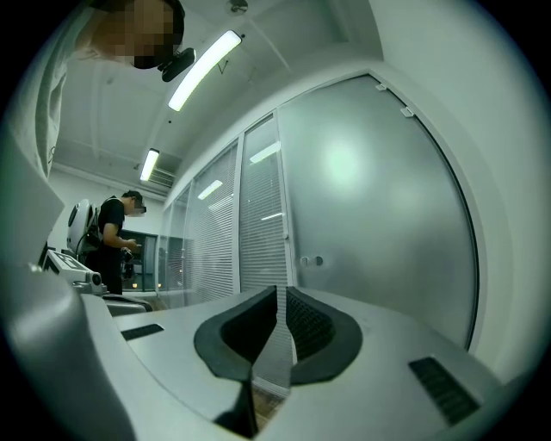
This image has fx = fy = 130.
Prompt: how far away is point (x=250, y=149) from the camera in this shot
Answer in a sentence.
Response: Point (x=250, y=149) sits about 1.046 m away.

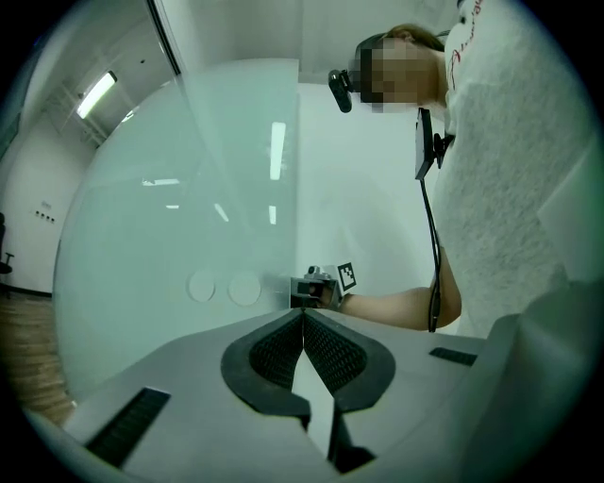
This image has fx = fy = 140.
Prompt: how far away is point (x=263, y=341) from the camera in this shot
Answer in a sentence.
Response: Point (x=263, y=341) sits about 0.066 m away.

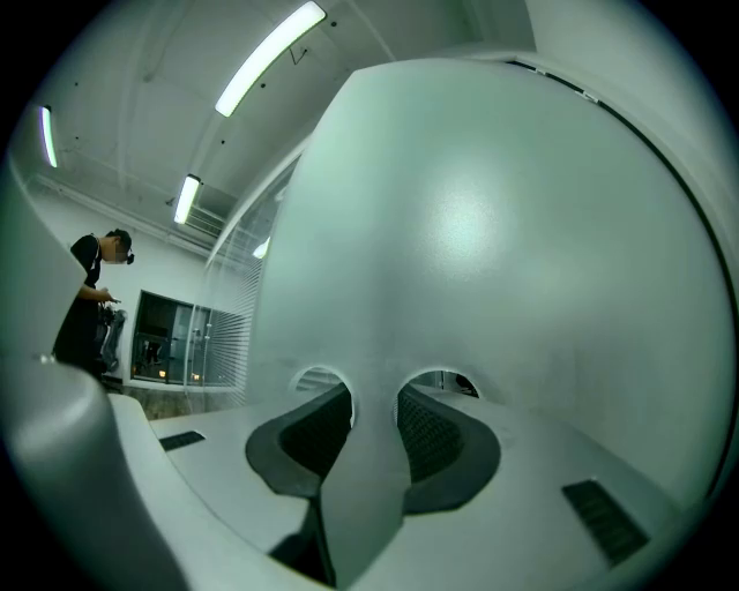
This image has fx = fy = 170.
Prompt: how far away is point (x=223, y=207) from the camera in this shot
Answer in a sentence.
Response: Point (x=223, y=207) sits about 2.667 m away.

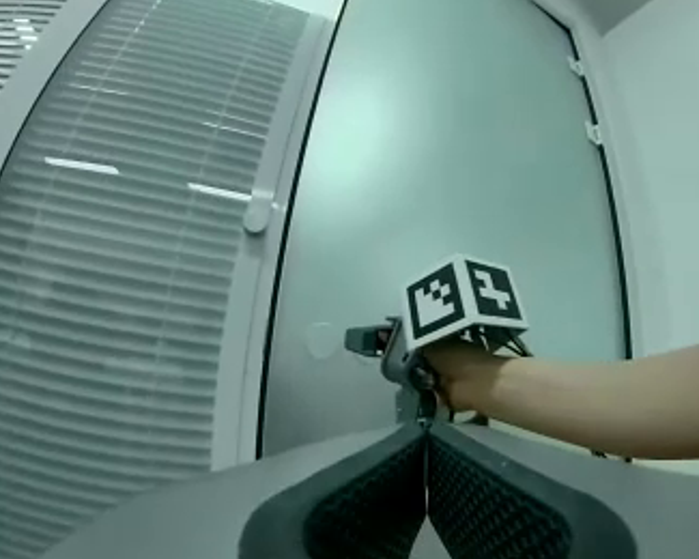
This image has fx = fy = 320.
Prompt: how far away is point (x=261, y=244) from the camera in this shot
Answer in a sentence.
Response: Point (x=261, y=244) sits about 0.431 m away.

